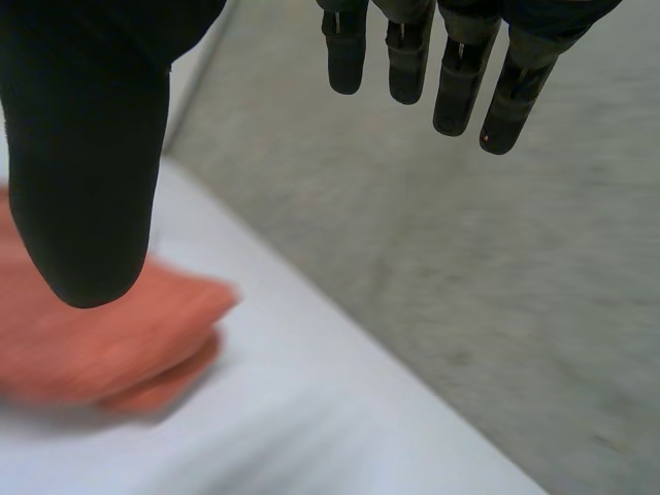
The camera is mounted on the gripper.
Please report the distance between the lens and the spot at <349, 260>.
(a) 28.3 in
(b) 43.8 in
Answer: a
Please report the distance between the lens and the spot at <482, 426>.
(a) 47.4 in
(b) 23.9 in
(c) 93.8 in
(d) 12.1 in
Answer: b
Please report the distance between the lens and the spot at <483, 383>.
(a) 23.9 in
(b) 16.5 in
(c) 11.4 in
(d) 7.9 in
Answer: a
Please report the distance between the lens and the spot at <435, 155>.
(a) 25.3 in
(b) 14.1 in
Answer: a
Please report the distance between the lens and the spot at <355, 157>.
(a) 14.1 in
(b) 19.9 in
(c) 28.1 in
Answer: c
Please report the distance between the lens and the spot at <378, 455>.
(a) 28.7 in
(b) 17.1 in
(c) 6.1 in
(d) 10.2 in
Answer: b
